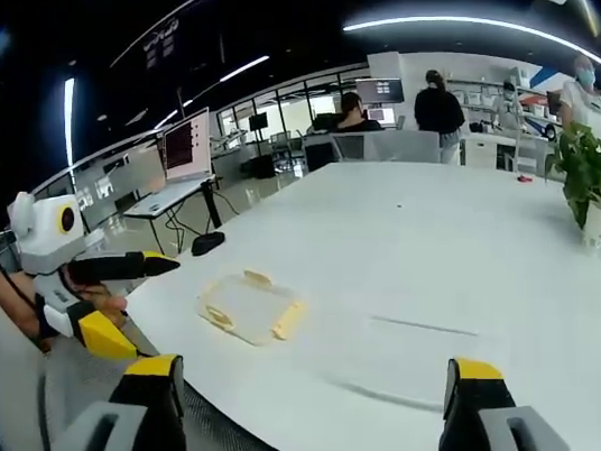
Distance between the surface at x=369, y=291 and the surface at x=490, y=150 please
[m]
2.749m

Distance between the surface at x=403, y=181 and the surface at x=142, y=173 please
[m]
5.965m

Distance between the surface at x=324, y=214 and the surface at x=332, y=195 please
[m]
0.151m

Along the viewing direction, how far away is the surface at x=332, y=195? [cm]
76.6cm

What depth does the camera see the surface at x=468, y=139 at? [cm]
203.3cm

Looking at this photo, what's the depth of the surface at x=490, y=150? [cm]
192.7cm

